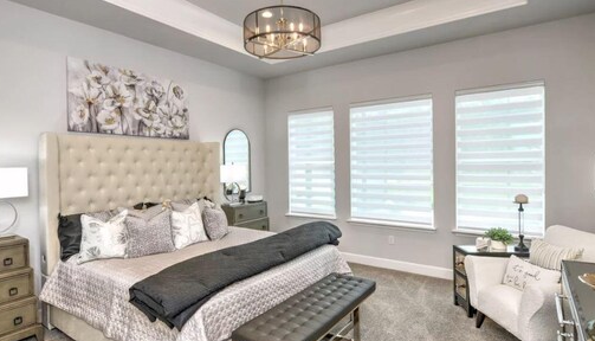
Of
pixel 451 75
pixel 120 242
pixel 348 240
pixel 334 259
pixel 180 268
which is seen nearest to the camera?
pixel 180 268

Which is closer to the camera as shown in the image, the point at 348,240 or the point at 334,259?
the point at 334,259

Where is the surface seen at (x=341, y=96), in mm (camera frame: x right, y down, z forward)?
(634, -1097, 5020)

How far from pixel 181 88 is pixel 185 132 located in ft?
1.87

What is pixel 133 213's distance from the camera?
322cm

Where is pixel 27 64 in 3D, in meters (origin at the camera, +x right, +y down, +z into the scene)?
(-2.48, -0.97, 2.92)

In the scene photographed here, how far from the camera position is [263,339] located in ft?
6.37

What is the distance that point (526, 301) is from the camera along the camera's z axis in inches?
96.9

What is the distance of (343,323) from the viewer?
10.3 ft

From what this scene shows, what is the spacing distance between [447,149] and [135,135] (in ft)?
12.3

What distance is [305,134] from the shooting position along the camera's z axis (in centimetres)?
542

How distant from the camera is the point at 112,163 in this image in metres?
3.42

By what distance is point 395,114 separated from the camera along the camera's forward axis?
4.67 m

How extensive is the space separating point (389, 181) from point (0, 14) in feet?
15.1

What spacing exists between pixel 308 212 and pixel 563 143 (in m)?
3.28

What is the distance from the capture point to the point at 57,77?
3.12 m

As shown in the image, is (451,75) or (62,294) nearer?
(62,294)

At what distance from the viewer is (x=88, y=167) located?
126 inches

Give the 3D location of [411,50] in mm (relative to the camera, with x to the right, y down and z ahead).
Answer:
(1466, -1567, 4461)

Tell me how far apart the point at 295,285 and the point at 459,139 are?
2.83 meters

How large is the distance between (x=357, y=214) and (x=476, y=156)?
172 centimetres

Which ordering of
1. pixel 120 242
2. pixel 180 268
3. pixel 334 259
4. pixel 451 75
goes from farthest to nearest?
pixel 451 75, pixel 334 259, pixel 120 242, pixel 180 268

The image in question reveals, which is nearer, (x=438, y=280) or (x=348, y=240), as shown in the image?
(x=438, y=280)
